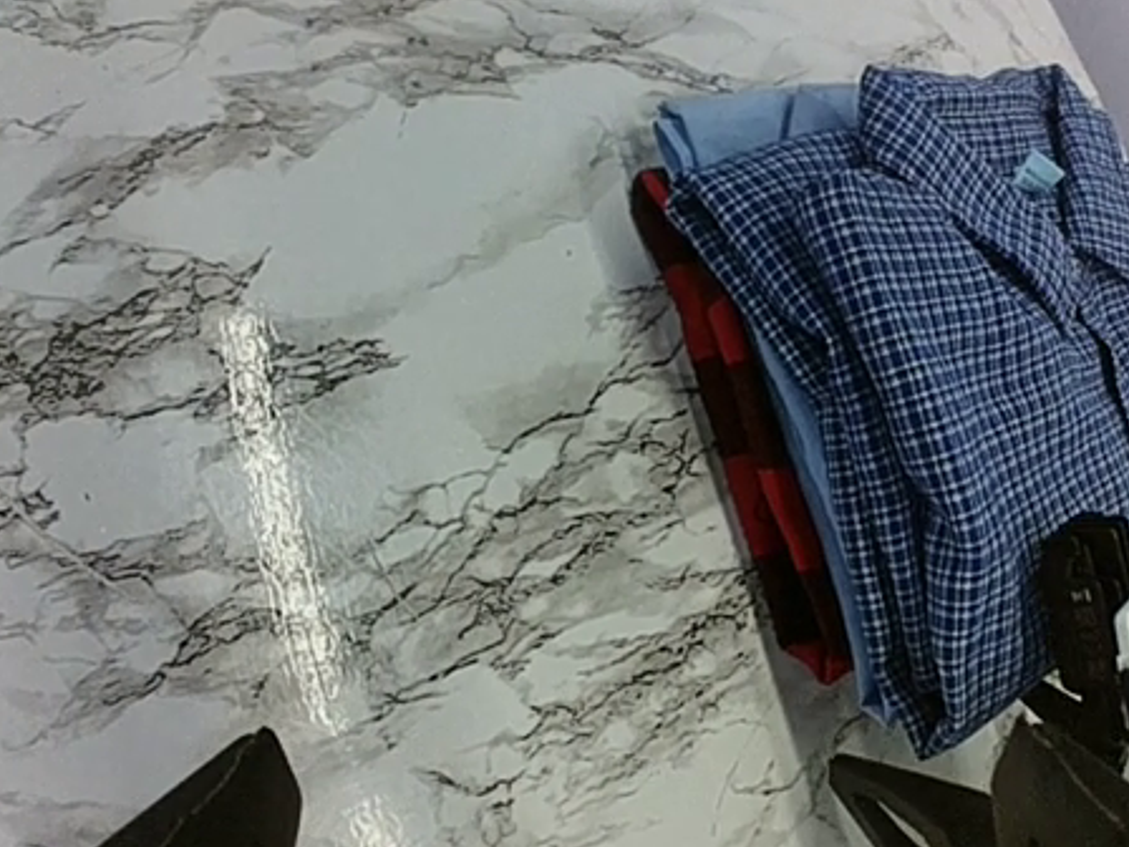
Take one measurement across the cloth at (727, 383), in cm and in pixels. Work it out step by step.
Physical size ≈ 20.0 cm
Edges: (654, 170), (829, 681)
Size in the image = √((829 − 654)² + (681 − 170)²) = 540 px
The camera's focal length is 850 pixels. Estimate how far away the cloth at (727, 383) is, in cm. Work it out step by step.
Distance = focal length × physical size ÷ size in the image = 850 × 20.0 ÷ 540 = 31.5 cm
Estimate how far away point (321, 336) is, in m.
0.264
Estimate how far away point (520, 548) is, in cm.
27.3
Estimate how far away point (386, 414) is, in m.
0.267
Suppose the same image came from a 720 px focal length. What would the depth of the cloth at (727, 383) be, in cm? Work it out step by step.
Distance = focal length × physical size ÷ size in the image = 720 × 20.0 ÷ 540 = 26.7 cm
